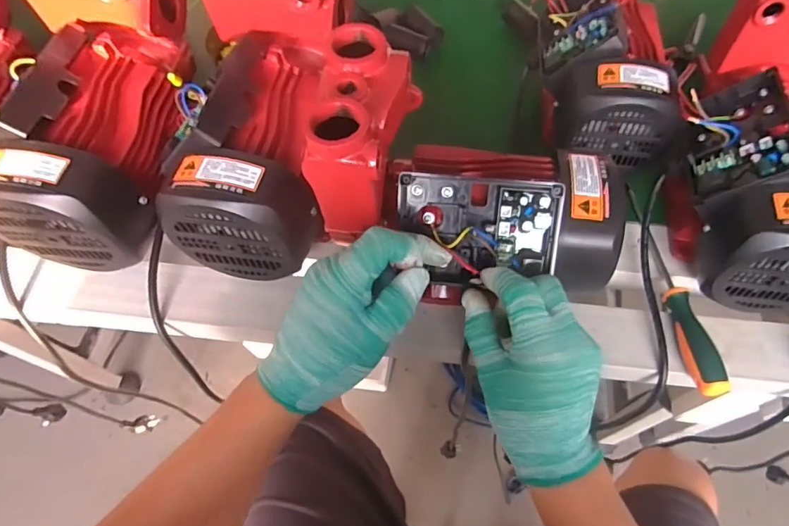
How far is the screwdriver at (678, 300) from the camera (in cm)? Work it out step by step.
Opposite edges: (650, 191), (716, 397)
Actual size across the line of sight ≈ 21.5 cm
Apparent size = √((716 − 650)² + (397 − 191)²) = 216 px
Focal length ≈ 460 px
Depth = focal length × actual size / apparent size = 460 × 21.5 / 216 = 45.8 cm
